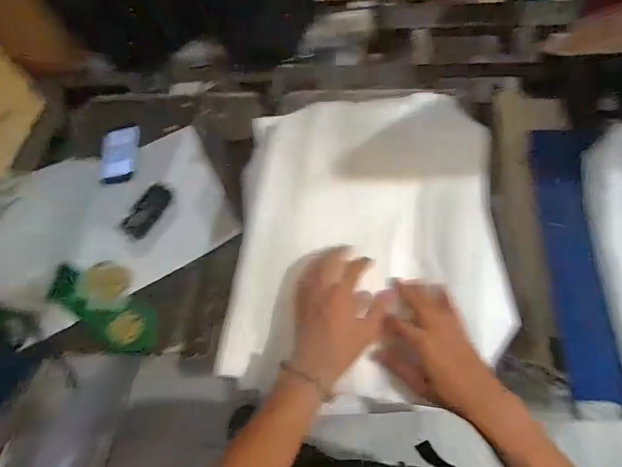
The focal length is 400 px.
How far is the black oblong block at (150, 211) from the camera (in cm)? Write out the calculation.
Edge pixels: (166, 186), (126, 234)
Actual size ≈ 11.5 cm
Size in the image = sqrt((166 - 126)^2 + (234 - 186)^2) = 62 px
Depth = focal length * actual size / size in the image = 400 * 11.5 / 62 = 74.2 cm
